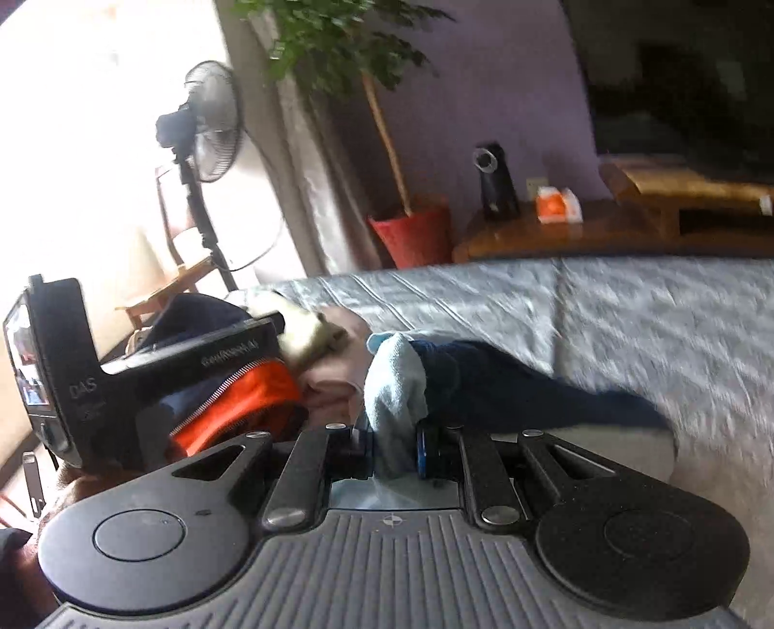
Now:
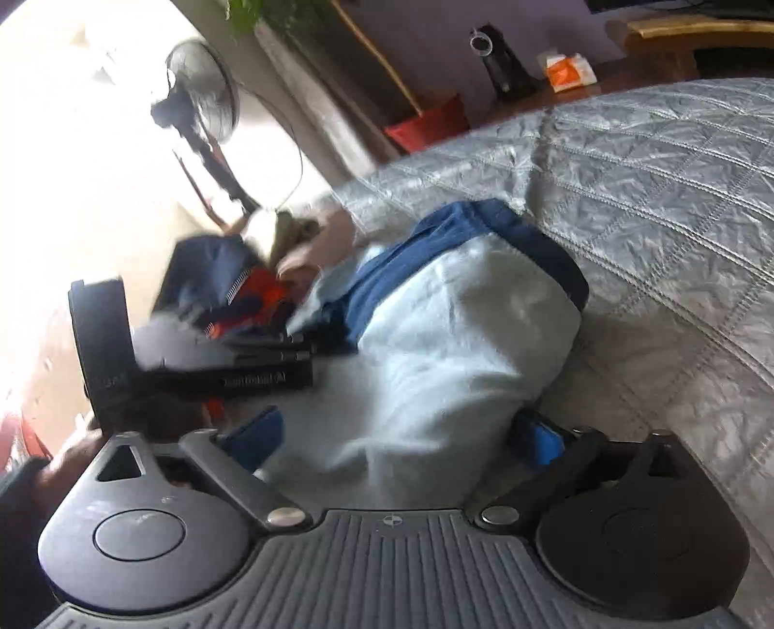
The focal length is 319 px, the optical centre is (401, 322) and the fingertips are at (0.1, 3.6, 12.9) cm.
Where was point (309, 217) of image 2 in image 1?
[336, 322]
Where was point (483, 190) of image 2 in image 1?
[504, 340]
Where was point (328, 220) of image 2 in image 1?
[356, 333]
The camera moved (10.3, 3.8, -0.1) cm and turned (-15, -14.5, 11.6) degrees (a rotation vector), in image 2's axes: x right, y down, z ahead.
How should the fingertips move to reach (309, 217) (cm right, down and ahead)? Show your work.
Match in image 1: (336, 322)
Lens distortion: small
Without the rotation = (336, 322) rotated by (15, 14.5, -11.6) degrees = (410, 243)
Shift in x = 410 − 309 = 101 px
Pixels from centre = 410 − 401 = 9 px
Depth = (focal length × move right − pixels from centre × move ahead) ÷ shift = (319 × 10.3 − 9 × (-0.1)) ÷ 101 = (3285.7 − (-0.9)) ÷ 101 = 3286.6 ÷ 101 = 32.5 cm
Right of the camera ≈ -10.1 cm
Down from the camera ≈ -11.5 cm
Offset = (right, down, depth) − fingertips = (-10.1, -11.5, 32.5) − (0.1, 3.6, 12.9) = (-10.2, -15.1, 19.6) cm
Between the fingers? no
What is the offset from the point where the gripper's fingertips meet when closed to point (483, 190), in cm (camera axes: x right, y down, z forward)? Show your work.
Match in image 1: (504, 340)
Lens distortion: small
Without the rotation = (504, 340) rotated by (15, 14.5, -11.6) degrees = (601, 218)
Shift in x = 601 − 483 = 118 px
Pixels from centre = 601 − 401 = 200 px
Depth = (focal length × move right − pixels from centre × move ahead) ÷ shift = (319 × 10.3 − 200 × (-0.1)) ÷ 118 = (3285.7 − (-20)) ÷ 118 = 3305.7 ÷ 118 = 28.0 cm
Right of the camera ≈ 7.9 cm
Down from the camera ≈ -12.6 cm
Offset = (right, down, depth) − fingertips = (7.9, -12.6, 28.0) − (0.1, 3.6, 12.9) = (7.8, -16.2, 15.1) cm
Between the fingers? no
